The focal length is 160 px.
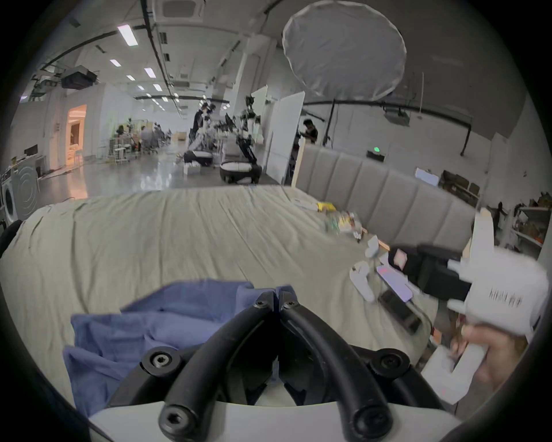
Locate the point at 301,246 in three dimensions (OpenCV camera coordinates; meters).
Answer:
(0.085, 0.083, 0.540)

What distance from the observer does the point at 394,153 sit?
16.675 ft

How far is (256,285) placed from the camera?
0.361 meters

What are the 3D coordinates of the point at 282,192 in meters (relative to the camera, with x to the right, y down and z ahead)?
(0.040, -0.186, 1.033)

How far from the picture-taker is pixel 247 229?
1.865 feet

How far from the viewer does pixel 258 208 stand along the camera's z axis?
74.5 cm

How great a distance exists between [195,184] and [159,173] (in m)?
1.211

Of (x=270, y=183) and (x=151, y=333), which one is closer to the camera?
(x=151, y=333)

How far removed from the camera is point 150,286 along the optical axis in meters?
0.271

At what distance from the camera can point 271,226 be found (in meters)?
0.620

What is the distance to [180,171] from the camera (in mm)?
2945

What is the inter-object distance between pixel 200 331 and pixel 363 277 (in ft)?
1.375

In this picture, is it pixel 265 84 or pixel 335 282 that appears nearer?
pixel 335 282

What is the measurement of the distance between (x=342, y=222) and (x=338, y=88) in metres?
0.997

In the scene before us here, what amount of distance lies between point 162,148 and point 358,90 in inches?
258.31

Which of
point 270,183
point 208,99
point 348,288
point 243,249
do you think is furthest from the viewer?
point 208,99

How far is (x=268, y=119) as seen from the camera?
3.371 m

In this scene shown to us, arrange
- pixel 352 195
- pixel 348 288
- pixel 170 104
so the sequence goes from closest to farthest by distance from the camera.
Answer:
pixel 348 288
pixel 352 195
pixel 170 104

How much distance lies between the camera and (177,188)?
2158mm

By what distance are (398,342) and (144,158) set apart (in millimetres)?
6056

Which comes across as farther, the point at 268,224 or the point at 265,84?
the point at 265,84

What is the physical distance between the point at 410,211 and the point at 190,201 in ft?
3.202

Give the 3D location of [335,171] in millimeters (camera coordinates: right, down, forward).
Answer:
(340, -294, 882)
